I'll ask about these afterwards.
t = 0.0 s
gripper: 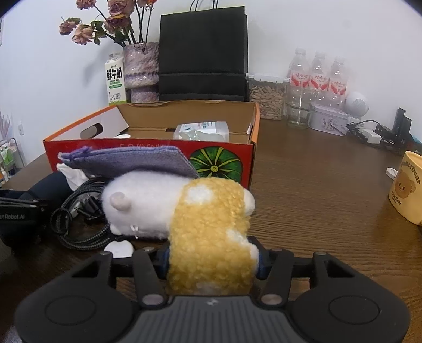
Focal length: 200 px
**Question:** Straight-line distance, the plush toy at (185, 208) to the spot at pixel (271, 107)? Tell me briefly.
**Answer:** 491 millimetres or so.

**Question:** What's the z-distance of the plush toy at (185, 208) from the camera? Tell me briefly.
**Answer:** About 119 millimetres from the camera.

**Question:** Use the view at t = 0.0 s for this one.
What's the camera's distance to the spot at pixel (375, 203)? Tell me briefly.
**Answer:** 219 millimetres from the camera.

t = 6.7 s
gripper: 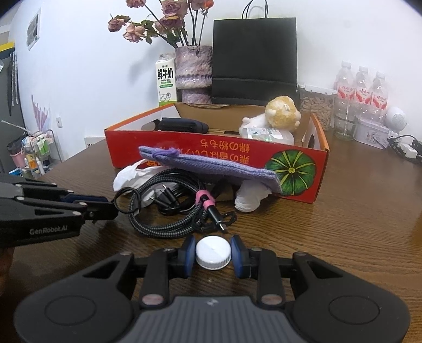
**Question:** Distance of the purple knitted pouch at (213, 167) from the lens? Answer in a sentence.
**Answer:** I'd estimate 179 millimetres.

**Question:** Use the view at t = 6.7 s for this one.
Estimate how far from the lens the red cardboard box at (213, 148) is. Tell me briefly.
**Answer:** Close to 241 millimetres.

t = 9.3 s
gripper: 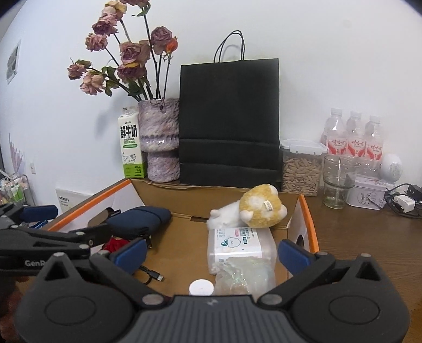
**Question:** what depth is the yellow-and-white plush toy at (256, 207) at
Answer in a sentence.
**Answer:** The camera is 234 millimetres from the yellow-and-white plush toy at (256, 207).

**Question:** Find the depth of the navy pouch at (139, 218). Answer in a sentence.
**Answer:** It's 274 millimetres away.

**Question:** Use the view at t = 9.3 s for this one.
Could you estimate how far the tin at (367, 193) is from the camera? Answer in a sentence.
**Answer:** It's 379 millimetres away.

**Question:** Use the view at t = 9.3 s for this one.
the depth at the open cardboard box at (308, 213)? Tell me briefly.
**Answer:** Maybe 241 millimetres.

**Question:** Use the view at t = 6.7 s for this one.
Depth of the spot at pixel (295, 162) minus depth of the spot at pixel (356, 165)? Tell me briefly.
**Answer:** About -115 millimetres.

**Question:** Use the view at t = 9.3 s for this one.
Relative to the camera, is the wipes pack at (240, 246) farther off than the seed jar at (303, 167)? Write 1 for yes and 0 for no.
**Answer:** 0

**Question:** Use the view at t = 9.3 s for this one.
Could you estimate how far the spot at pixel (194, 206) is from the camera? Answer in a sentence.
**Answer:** It's roughly 373 millimetres from the lens.

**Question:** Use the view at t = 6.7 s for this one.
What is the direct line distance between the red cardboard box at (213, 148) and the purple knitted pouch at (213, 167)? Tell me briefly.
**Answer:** Looks like 66 millimetres.

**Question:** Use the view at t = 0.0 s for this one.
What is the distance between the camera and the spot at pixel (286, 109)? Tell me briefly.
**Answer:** Somewhere near 521 millimetres.

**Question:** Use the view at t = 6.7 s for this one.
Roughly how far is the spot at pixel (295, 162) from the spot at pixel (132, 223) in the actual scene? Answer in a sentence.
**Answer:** It comes to 185 millimetres.

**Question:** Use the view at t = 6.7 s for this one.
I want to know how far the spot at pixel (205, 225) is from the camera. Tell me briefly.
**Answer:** Roughly 190 millimetres from the viewpoint.

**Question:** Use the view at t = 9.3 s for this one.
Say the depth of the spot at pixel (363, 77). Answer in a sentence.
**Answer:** It's 411 millimetres away.

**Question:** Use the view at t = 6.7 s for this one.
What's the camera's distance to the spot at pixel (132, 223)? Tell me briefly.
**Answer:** 189 millimetres, roughly.

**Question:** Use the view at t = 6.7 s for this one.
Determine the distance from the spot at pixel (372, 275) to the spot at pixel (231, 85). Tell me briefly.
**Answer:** approx 582 millimetres

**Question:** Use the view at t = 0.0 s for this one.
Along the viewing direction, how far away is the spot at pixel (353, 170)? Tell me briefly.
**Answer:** Maybe 301 millimetres.

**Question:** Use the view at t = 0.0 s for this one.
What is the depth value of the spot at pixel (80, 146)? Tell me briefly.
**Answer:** 230 millimetres, roughly.

